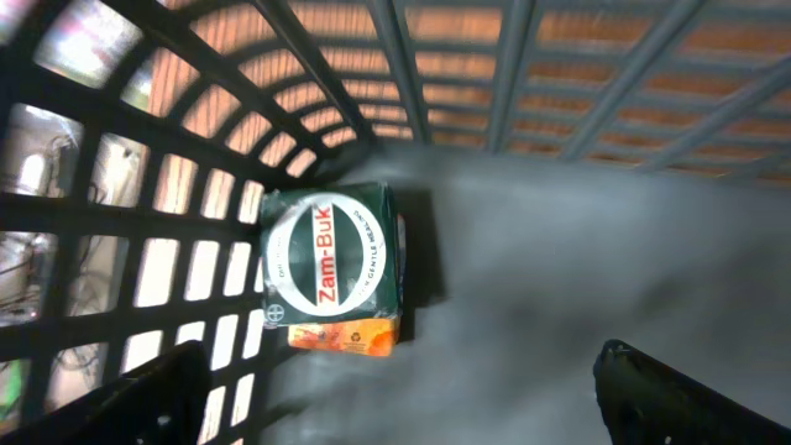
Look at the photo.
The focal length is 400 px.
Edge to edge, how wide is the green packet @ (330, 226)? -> 64 mm.
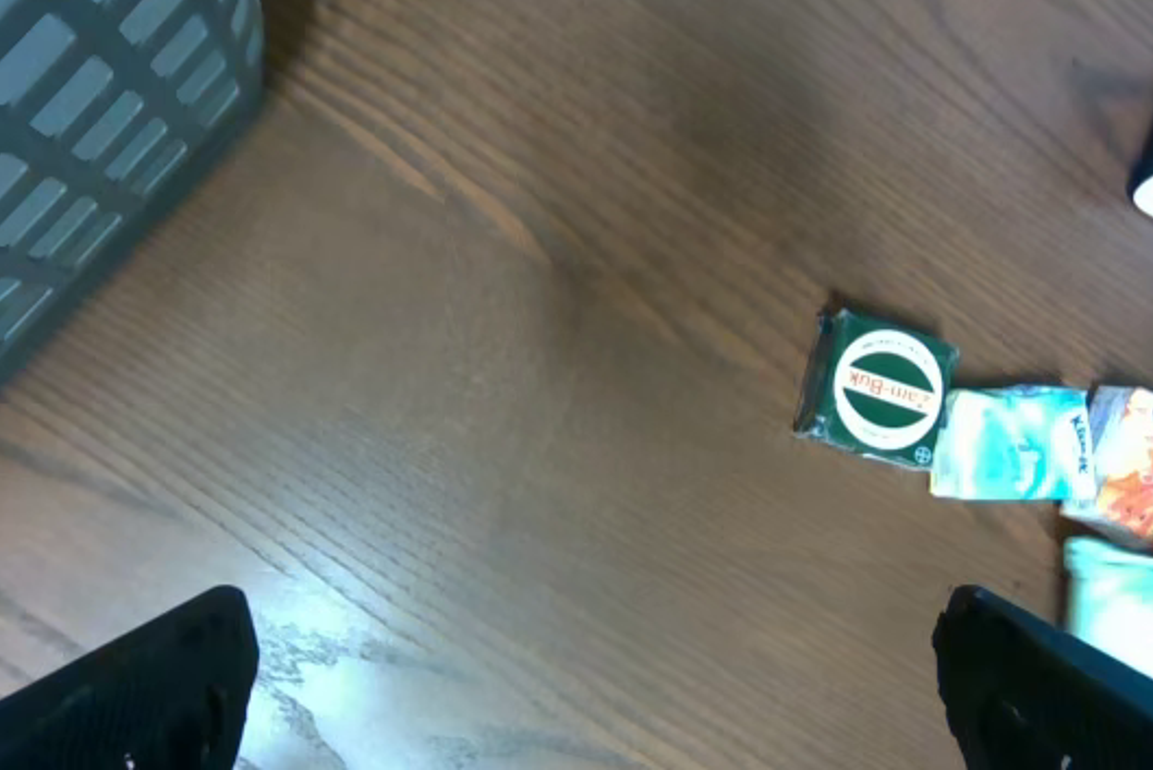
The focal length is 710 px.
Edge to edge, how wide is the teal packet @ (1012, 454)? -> 52 mm.
